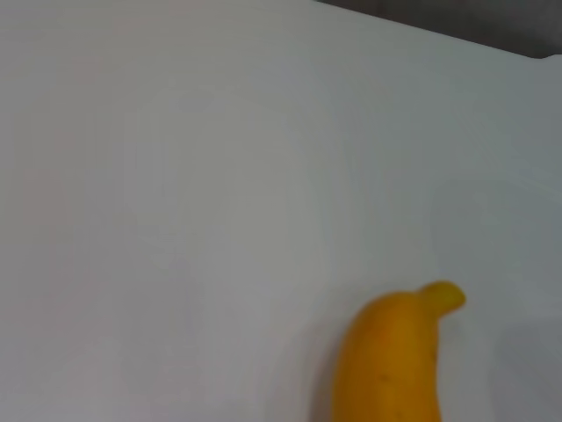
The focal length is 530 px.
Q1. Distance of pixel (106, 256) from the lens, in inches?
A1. approx. 10.3 in

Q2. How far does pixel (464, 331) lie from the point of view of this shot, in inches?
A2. approx. 12.2 in

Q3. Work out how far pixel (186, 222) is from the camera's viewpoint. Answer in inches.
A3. approx. 11.3 in

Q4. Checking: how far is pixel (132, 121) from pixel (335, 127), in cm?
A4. approx. 13.9 cm

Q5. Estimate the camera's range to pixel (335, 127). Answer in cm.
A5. approx. 37.2 cm

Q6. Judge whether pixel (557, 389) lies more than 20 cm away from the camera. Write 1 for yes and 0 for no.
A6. 1

